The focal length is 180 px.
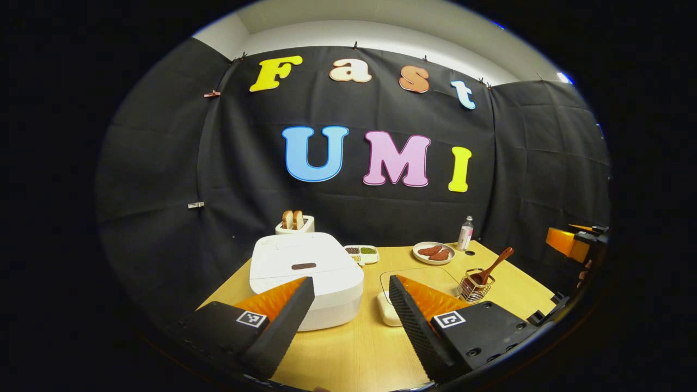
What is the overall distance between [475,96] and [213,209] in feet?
5.809

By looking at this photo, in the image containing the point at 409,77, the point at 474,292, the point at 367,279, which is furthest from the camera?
the point at 409,77

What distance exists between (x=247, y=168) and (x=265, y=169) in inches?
3.82

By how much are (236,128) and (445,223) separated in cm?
126.2

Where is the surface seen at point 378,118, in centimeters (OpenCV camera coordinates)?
(13.8, -46.0, 77.4)

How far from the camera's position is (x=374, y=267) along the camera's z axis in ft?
2.009

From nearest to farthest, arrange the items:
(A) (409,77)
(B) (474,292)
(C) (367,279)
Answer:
(B) (474,292) < (C) (367,279) < (A) (409,77)

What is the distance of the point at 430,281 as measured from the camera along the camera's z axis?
498mm

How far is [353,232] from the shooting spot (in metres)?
0.864

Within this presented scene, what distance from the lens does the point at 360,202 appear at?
84.4 cm

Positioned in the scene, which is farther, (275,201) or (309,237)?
(275,201)

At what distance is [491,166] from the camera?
77.4 centimetres

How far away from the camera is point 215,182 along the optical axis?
28.68 inches

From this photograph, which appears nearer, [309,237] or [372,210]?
[309,237]

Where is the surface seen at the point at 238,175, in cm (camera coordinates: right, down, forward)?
(-58.8, -15.0, 76.8)

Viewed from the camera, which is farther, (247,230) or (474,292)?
(247,230)

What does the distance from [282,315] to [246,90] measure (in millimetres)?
1155

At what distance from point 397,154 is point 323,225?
1.767 ft

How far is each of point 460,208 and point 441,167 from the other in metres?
0.278

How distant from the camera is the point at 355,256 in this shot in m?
0.664

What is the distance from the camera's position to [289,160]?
798 mm

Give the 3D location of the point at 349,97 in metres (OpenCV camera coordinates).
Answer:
(-0.006, -0.599, 0.752)

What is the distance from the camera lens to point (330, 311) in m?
0.259
